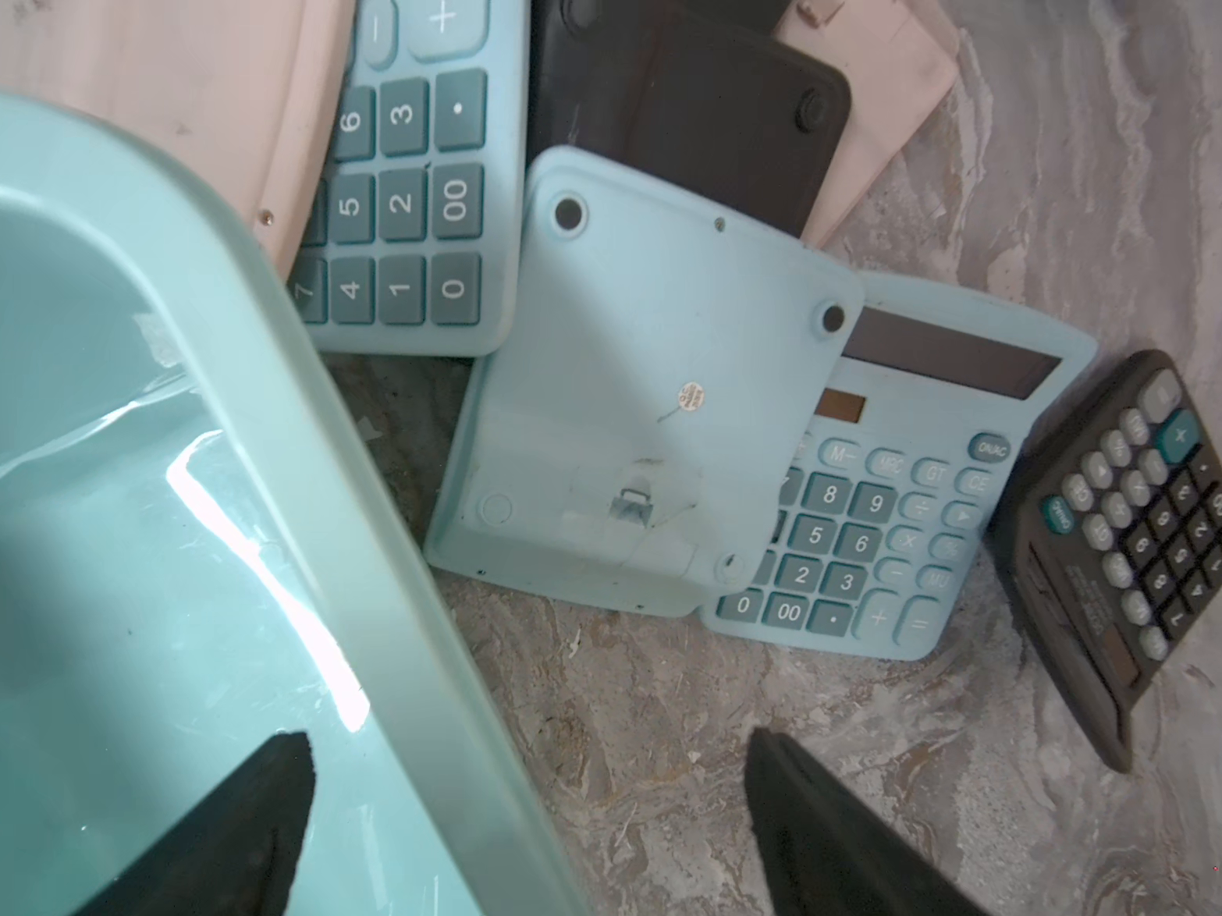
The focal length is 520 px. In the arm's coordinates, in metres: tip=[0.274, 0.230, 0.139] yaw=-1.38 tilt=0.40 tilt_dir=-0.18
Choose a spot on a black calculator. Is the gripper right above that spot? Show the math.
Black calculator: pixel (1122, 537)
Where the gripper would land: (490, 561)
Offset right in the picture ≈ 0.285 m
Offset up in the picture ≈ 0.008 m
Picture right, in the arm's axes = (cos(yaw), sin(yaw)) = (cos(-1.38), sin(-1.38)) = (0.190, -0.982)
Picture up, in the arm's axes = (-sin(yaw), cos(yaw)) = (0.982, 0.190)
Move = offset right × picture right + offset up × picture up = 0.285 × (0.190, -0.982) + 0.008 × (0.982, 0.190) = (0.062, -0.278) m
Target = tip + move = (0.274, 0.230) + (0.062, -0.278) = (0.336, -0.048) m
Distance to move = √(0.062² + (-0.278)²) = 0.285 m
Lined up (within 0.02 m)? 0.285 ≥ 0.02, so no
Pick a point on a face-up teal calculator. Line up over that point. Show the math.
Face-up teal calculator: pixel (956, 365)
Where the gripper would land: (490, 561)
Offset right in the picture ≈ 0.178 m
Offset up in the picture ≈ 0.077 m
Picture right, in the arm's axes = (cos(yaw), sin(yaw)) = (cos(-1.38), sin(-1.38)) = (0.190, -0.982)
Picture up, in the arm's axes = (-sin(yaw), cos(yaw)) = (0.982, 0.190)
Move = offset right × picture right + offset up × picture up = 0.178 × (0.190, -0.982) + 0.077 × (0.982, 0.190) = (0.109, -0.160) m
Target = tip + move = (0.274, 0.230) + (0.109, -0.160) = (0.383, 0.070) m
Distance to move = √(0.109² + (-0.160)²) = 0.194 m
Lined up before the move (within 0.02 m)? 0.194 ≥ 0.02, so no
